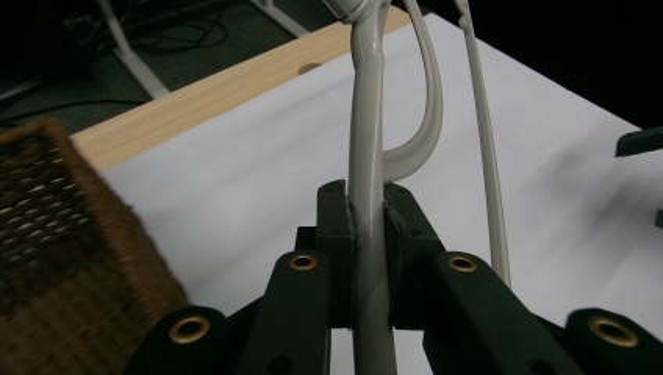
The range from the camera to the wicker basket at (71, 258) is 29.0 centimeters.
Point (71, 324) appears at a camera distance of 26.3 centimeters.
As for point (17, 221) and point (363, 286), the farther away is point (17, 221).
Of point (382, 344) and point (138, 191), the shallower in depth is point (382, 344).
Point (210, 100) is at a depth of 45.7 centimeters.
